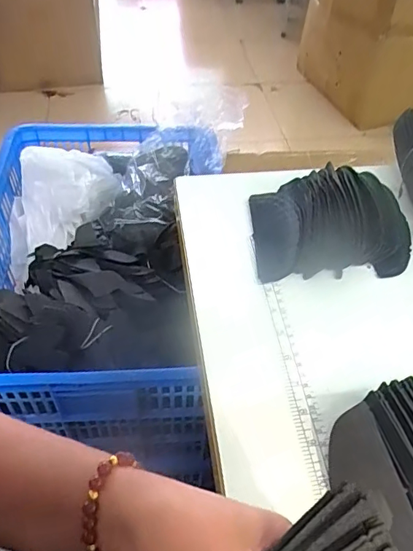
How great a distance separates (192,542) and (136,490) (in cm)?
4.0

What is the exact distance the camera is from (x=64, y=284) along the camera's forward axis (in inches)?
28.25

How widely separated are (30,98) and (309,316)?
2347 millimetres

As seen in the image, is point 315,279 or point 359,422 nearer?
point 359,422

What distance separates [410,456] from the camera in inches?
12.58

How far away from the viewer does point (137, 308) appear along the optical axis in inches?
28.68

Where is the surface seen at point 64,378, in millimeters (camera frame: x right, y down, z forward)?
(-176, 127, 599)

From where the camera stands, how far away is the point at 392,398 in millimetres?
343

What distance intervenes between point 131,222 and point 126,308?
21.9 centimetres

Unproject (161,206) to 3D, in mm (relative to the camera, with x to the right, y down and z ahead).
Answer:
(-81, -122, 876)

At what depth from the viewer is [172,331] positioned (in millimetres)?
709

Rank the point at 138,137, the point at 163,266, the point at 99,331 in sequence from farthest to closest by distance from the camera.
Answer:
the point at 138,137, the point at 163,266, the point at 99,331

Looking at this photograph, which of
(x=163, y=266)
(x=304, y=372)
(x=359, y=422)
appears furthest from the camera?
(x=163, y=266)

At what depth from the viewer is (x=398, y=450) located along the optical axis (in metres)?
0.323

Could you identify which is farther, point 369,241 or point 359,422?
point 369,241

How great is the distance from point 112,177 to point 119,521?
804mm

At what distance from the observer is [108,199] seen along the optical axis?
926 millimetres

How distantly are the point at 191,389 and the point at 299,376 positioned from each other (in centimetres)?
29.4

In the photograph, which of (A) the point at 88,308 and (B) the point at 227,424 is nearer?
(B) the point at 227,424

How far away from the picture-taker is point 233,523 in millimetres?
235

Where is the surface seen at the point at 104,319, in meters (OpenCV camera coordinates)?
(-0.146, 0.062, 0.694)

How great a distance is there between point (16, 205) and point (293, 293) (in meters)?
0.654

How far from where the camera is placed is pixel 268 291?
1.510 ft
